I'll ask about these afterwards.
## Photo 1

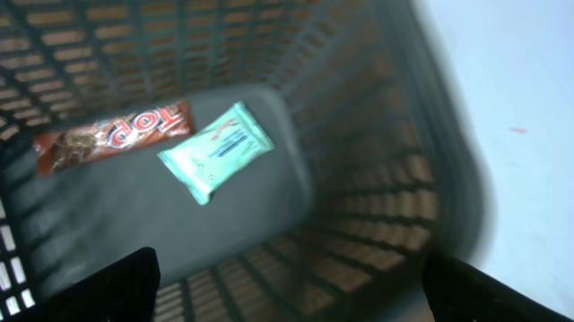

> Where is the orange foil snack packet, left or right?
left
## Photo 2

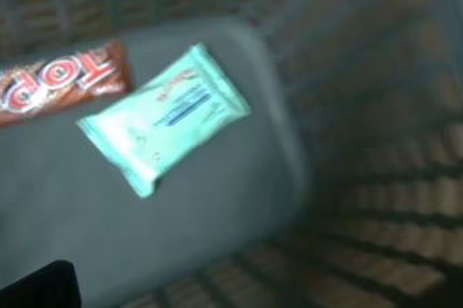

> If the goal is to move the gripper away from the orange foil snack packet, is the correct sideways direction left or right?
right
